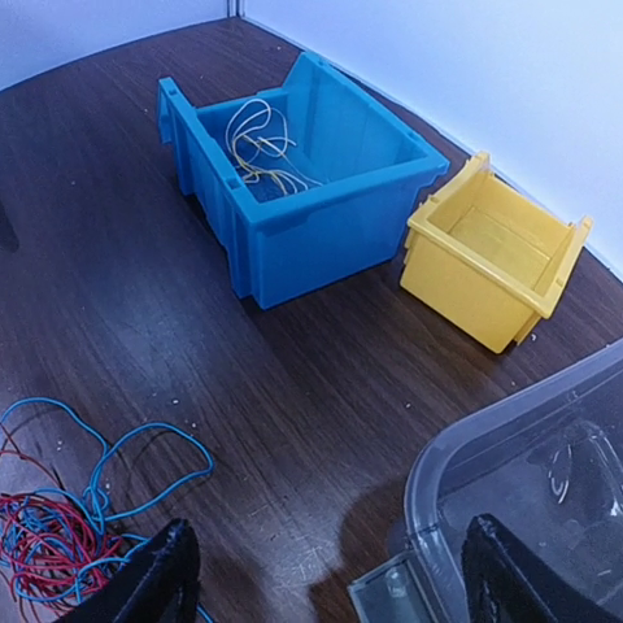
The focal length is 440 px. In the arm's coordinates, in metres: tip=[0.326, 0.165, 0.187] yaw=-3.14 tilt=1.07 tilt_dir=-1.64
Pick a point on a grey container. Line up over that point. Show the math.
Grey container: at (602, 464)
Where the gripper would land: (297, 576)
Offset right in the image ≈ 0.236 m
Offset up in the image ≈ 0.062 m
Image right, in the arm's axes = (cos(yaw), sin(yaw)) = (cos(-3.14), sin(-3.14)) = (-1.000, -0.002)
Image up, in the arm's axes = (-sin(yaw), cos(yaw)) = (0.002, -1.000)
Move = offset right × image right + offset up × image up = 0.236 × (-1.000, -0.002) + 0.062 × (0.002, -1.000) = (-0.236, -0.062) m
New position = tip + move = (0.326, 0.165) + (-0.236, -0.062) = (0.090, 0.103) m
Length of the move = √((-0.236)² + (-0.062)²) = 0.244 m
Already lined up (within 0.02 m)? 0.244 ≥ 0.02, so no
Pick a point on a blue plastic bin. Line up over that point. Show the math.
Blue plastic bin: at (295, 243)
Where the gripper would land: (297, 576)
Offset right in the image ≈ -0.011 m
Offset up in the image ≈ 0.196 m
Image right, in the arm's axes = (cos(yaw), sin(yaw)) = (cos(-3.14), sin(-3.14)) = (-1.000, -0.002)
Image up, in the arm's axes = (-sin(yaw), cos(yaw)) = (0.002, -1.000)
Move = offset right × image right + offset up × image up = -0.011 × (-1.000, -0.002) + 0.196 × (0.002, -1.000) = (0.011, -0.196) m
New position = tip + move = (0.326, 0.165) + (0.011, -0.196) = (0.337, -0.031) m
Length of the move = √(0.011² + (-0.196)²) = 0.196 m
Already lined up (within 0.02 m)? 0.196 ≥ 0.02, so no
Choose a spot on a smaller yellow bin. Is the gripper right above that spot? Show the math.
Smaller yellow bin: at (505, 288)
Where the gripper would land: (297, 576)
Offset right in the image ≈ 0.131 m
Offset up in the image ≈ 0.167 m
Image right, in the arm's axes = (cos(yaw), sin(yaw)) = (cos(-3.14), sin(-3.14)) = (-1.000, -0.002)
Image up, in the arm's axes = (-sin(yaw), cos(yaw)) = (0.002, -1.000)
Move = offset right × image right + offset up × image up = 0.131 × (-1.000, -0.002) + 0.167 × (0.002, -1.000) = (-0.131, -0.167) m
New position = tip + move = (0.326, 0.165) + (-0.131, -0.167) = (0.195, -0.002) m
Length of the move = √((-0.131)² + (-0.167)²) = 0.212 m
Lined up (within 0.02 m)? 0.212 ≥ 0.02, so no
